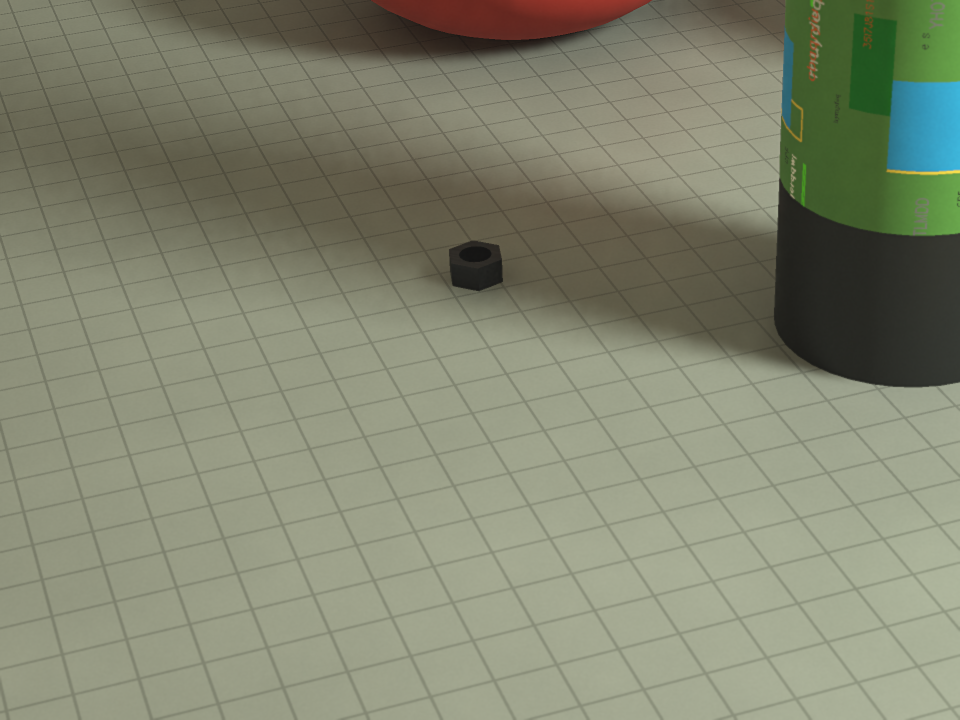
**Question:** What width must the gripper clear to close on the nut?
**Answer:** 1.3 cm

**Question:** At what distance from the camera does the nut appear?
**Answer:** 53.8 cm

